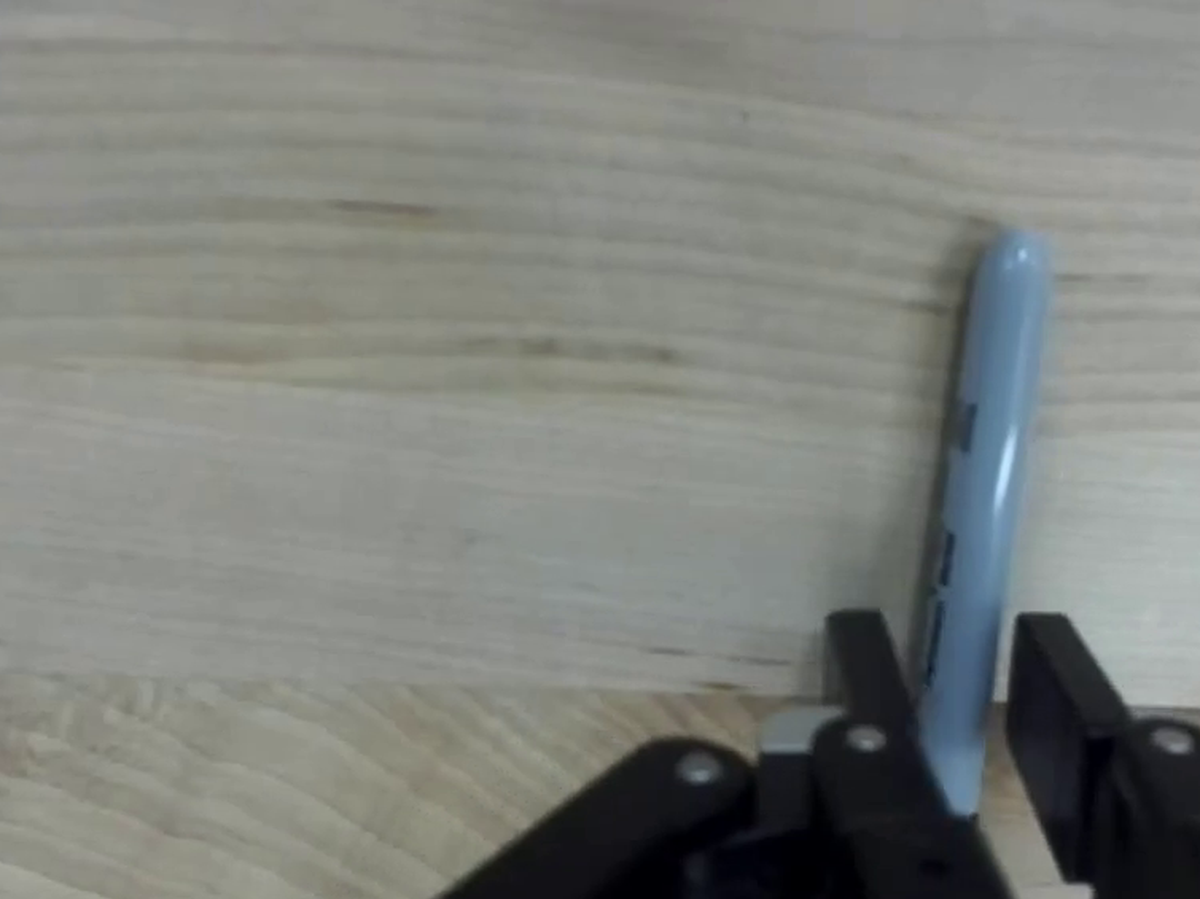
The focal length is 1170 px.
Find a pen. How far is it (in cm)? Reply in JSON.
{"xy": [1000, 366], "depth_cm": 16.2}
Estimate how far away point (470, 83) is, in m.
0.149
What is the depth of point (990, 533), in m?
0.167
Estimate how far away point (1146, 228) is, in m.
0.168
